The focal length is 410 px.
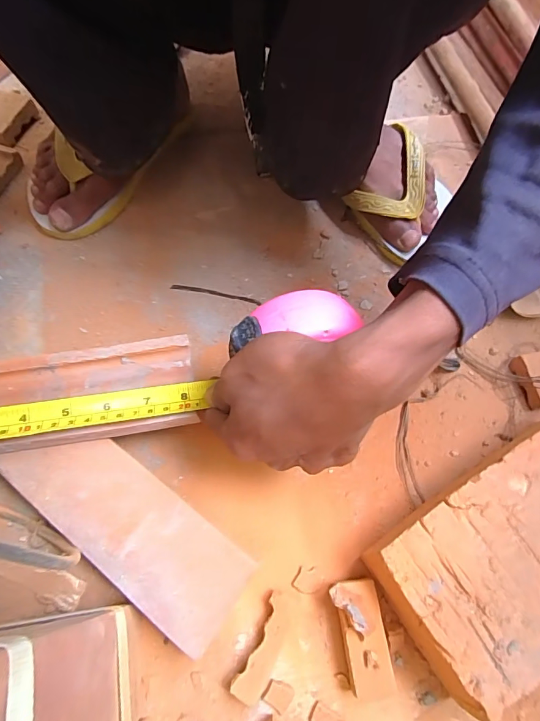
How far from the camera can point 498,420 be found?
33.7cm

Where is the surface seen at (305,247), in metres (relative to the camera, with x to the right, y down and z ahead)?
(0.035, -0.112, 0.405)

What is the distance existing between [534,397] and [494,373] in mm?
36

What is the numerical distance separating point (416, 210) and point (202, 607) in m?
0.364

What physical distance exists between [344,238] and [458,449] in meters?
0.225

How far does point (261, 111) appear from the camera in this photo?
1.201 ft

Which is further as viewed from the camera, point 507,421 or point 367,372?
point 507,421

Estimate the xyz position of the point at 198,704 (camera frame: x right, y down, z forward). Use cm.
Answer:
(-4.5, 21.3, 25.2)

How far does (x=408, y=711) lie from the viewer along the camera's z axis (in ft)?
0.832

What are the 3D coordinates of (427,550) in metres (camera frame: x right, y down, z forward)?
(0.096, 0.116, 0.247)

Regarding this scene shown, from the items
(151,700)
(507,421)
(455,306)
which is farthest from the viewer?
(507,421)

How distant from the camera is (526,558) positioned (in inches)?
9.79

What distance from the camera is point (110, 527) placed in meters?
0.256

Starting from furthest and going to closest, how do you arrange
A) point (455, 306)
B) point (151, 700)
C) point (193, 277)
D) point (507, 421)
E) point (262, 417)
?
1. point (193, 277)
2. point (507, 421)
3. point (151, 700)
4. point (262, 417)
5. point (455, 306)

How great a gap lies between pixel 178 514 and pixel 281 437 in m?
0.106

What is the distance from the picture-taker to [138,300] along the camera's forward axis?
0.373 meters

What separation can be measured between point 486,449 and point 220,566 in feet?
0.741

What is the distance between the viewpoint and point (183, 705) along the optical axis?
251 millimetres

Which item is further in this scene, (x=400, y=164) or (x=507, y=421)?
(x=400, y=164)

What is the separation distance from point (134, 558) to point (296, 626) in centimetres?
11.7

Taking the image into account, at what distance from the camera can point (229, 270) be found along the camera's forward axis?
39.1cm

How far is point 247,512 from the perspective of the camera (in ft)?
0.976

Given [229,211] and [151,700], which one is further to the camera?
[229,211]
